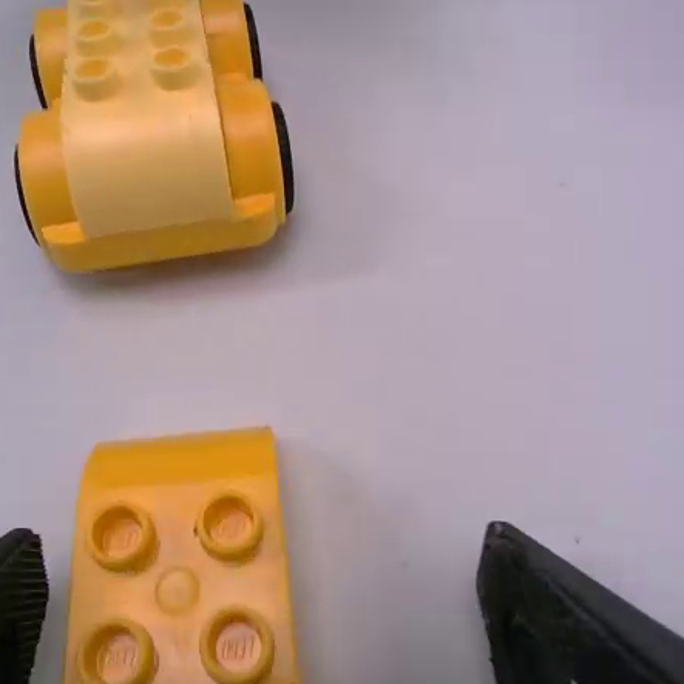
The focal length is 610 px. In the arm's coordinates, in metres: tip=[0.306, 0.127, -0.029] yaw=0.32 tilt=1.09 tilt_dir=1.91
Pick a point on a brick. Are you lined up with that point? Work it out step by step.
Brick: pixel (178, 578)
Spot straight below the gripper: (259, 559)
Error right in the image ≈ -0.011 m
Error up in the image ≈ -0.005 m
Image right, in the arm's axes = (cos(yaw), sin(yaw)) = (cos(0.32), sin(0.32)) = (0.949, 0.315)
Image up, in the arm's axes = (-sin(yaw), cos(yaw)) = (-0.315, 0.949)
Move = error right * image right + error up * image up = -0.011 * (0.949, 0.315) + (-0.005) * (-0.315, 0.949) = (-0.009, -0.008) m
New position = tip + move = (0.306, 0.127) + (-0.009, -0.008) = (0.297, 0.119) m
Length of the move = sqrt((-0.009)^2 + (-0.008)^2) = 0.012 m
Lined up (within 0.02 m)? 0.012 < 0.02, so yes
